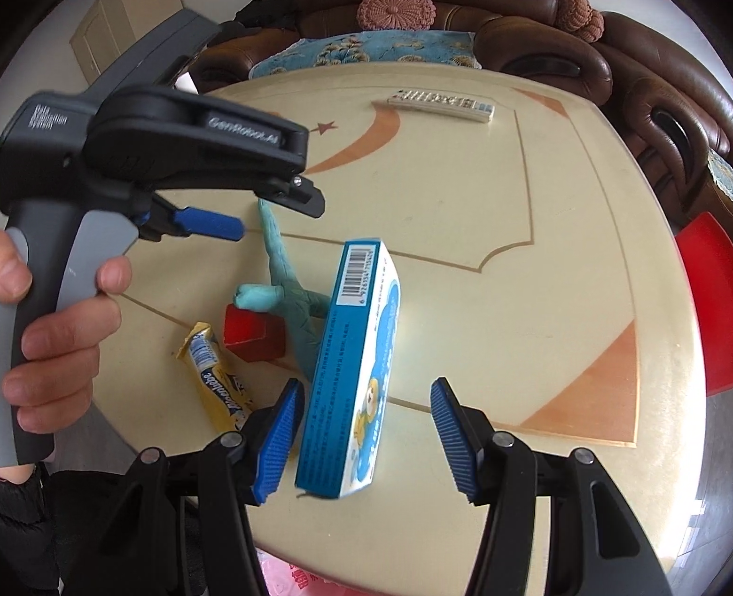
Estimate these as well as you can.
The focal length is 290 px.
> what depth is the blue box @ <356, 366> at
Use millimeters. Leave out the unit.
106
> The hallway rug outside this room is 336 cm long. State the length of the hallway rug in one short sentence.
The hallway rug is 336 cm long.
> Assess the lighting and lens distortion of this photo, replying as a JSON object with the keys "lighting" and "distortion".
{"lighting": "bright enough to see clearly", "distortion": "wide-angle, with curved edges"}
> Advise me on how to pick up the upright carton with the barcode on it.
Grip it gently across its narrow sides so the cardboard isn't crushed.
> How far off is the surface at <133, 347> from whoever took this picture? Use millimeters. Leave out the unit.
200
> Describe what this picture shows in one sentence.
A hand holds a gripper device over a cream table with several small items on it, while another pair of gripper jaws reaches in from the bottom, with brown leather sofas behind.
